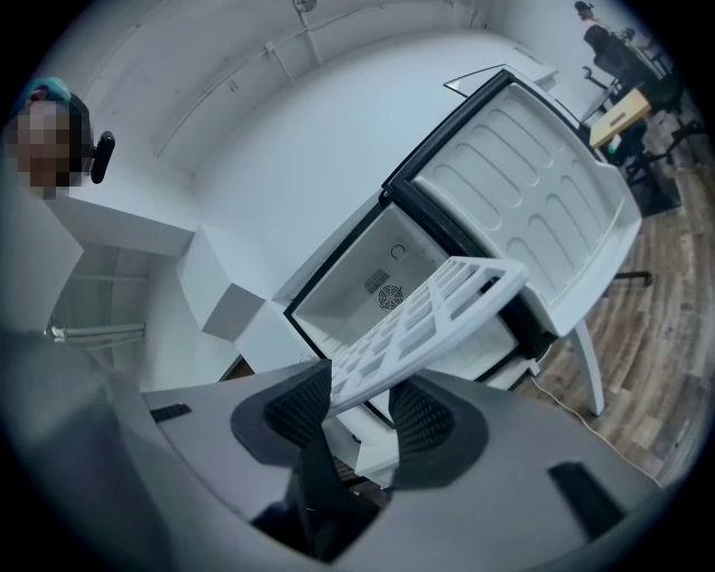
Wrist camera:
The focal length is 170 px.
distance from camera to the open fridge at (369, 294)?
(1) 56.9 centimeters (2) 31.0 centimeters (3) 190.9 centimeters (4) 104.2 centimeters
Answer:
1
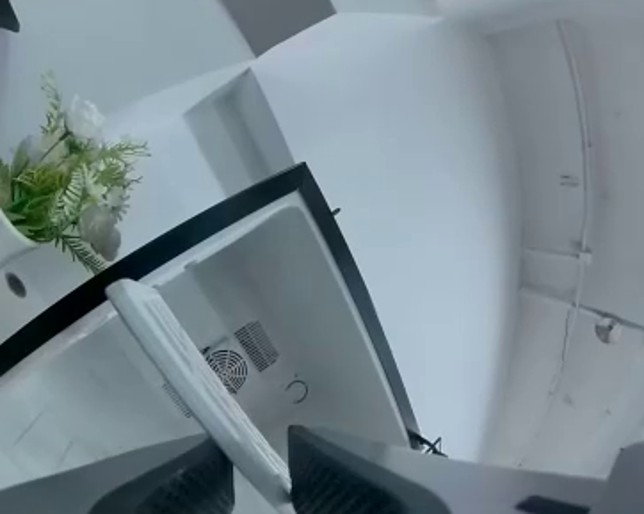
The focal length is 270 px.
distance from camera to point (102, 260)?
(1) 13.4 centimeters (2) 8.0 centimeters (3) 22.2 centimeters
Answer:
3
